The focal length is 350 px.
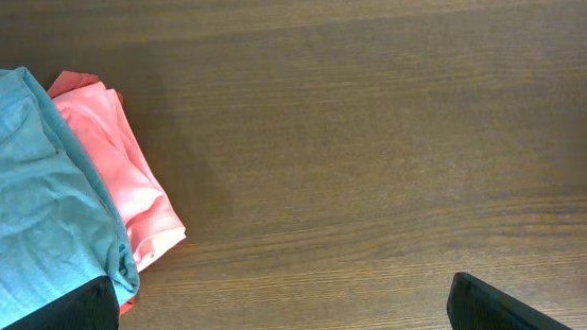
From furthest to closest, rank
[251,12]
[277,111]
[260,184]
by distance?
[251,12], [277,111], [260,184]

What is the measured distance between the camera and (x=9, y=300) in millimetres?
218

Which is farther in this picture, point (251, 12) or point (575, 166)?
point (251, 12)

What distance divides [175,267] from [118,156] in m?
0.116

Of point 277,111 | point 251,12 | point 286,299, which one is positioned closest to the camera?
point 286,299

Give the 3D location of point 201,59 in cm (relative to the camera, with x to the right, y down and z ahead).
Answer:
(-10.7, -12.1, 39.8)

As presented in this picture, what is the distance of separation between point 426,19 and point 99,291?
43.8 centimetres

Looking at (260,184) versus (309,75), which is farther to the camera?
(309,75)

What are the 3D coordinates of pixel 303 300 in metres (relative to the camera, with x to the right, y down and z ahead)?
(0.009, 0.124, 0.311)

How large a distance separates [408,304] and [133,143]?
298 mm

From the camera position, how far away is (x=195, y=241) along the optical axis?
0.329 m

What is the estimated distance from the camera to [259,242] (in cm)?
32.8

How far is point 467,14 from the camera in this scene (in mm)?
415

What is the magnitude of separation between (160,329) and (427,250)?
0.255m

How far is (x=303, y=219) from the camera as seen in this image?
0.336 meters

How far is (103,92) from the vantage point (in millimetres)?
320

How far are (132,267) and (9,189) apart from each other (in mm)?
107

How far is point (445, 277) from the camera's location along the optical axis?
0.317 meters

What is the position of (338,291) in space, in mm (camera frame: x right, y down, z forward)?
(41, 116, 314)

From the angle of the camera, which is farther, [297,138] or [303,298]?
[297,138]

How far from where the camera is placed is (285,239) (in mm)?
330

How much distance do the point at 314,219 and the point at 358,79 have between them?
6.50 inches

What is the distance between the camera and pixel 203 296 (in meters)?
0.313
